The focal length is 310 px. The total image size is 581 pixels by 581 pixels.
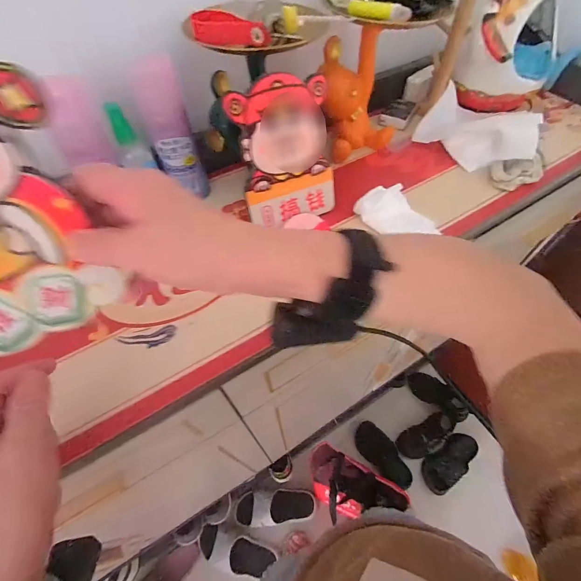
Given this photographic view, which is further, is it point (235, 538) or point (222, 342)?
point (235, 538)

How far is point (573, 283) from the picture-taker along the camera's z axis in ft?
4.817

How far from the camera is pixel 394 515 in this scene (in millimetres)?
625

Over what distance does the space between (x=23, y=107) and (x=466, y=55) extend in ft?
1.972

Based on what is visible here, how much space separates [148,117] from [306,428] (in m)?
0.951

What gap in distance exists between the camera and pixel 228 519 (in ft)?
3.345

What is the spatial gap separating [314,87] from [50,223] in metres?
0.297

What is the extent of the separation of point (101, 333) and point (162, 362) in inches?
3.19

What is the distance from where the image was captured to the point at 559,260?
4.933 ft

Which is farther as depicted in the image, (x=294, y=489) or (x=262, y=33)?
(x=294, y=489)

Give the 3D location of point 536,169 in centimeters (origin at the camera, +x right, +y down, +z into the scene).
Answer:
(34.9, -17.2, 43.8)

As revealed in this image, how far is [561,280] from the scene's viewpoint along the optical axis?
1516mm

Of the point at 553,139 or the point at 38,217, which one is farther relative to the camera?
the point at 553,139

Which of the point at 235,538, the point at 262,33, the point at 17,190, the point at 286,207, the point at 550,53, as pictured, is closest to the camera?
the point at 17,190

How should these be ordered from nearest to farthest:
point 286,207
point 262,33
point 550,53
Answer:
1. point 262,33
2. point 286,207
3. point 550,53

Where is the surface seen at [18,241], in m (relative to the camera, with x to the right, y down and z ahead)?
(-0.148, -0.027, 0.167)

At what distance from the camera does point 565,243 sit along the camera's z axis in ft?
4.780

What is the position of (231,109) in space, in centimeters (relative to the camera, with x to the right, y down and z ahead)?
(-6.1, -18.7, 31.9)

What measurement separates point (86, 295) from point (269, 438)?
2.773 ft

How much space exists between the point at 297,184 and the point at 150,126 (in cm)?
18.5

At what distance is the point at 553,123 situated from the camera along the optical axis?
0.542 metres

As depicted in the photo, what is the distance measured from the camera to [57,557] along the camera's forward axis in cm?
25.1

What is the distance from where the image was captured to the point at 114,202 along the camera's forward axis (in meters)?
0.180
